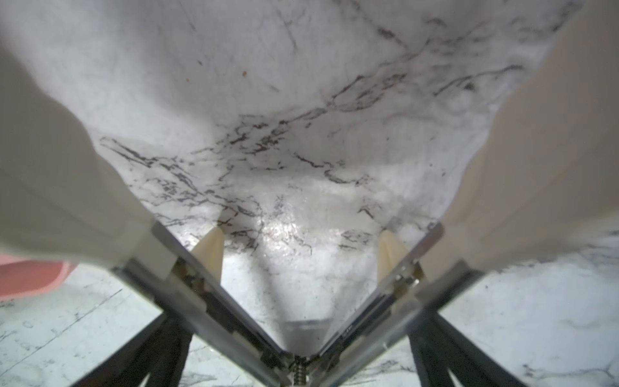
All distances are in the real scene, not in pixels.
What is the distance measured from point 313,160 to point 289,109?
0.021 metres

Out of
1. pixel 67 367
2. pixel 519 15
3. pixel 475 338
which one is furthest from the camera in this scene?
pixel 67 367

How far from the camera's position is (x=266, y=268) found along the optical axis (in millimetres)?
112

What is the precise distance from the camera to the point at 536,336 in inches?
4.98

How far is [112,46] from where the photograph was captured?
7.6 centimetres

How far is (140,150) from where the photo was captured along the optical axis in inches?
3.56

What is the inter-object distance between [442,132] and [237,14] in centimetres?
8.4

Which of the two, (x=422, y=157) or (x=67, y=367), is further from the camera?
(x=67, y=367)

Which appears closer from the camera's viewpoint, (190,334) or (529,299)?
(190,334)

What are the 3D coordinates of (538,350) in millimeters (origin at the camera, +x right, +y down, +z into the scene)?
(144, 93, 131)

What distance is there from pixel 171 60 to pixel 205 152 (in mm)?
32

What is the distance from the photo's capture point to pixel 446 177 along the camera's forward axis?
0.300 ft

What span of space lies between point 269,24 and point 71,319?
19.0 cm

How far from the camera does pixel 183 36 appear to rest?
75mm

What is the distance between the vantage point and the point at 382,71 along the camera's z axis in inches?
3.04

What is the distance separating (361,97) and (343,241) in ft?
0.200

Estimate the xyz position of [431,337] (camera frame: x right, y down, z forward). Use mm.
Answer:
(48, 52, 79)

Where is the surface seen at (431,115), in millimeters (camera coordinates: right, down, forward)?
(50, -25, 82)

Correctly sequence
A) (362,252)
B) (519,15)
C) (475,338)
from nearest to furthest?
1. (519,15)
2. (362,252)
3. (475,338)

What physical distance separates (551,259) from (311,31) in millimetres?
149

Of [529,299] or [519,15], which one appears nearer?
[519,15]

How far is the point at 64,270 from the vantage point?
0.315 feet

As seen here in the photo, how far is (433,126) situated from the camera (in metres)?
0.084
